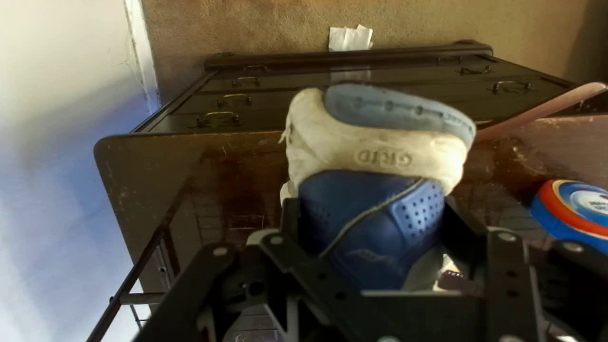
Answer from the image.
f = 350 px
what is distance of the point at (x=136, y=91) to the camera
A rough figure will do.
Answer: The point at (x=136, y=91) lies at roughly 45 inches from the camera.
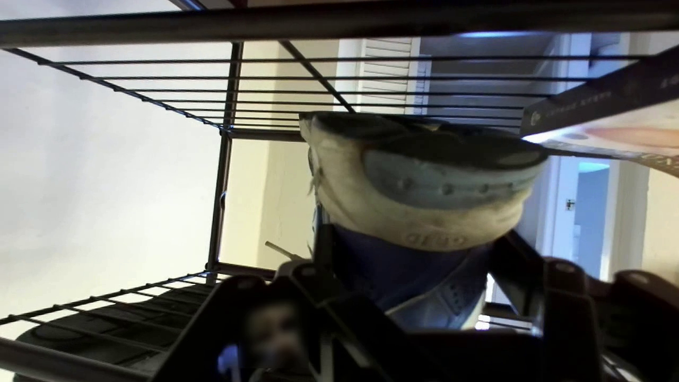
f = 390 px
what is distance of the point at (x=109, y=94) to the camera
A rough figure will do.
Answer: The point at (x=109, y=94) lies at roughly 28 inches from the camera.
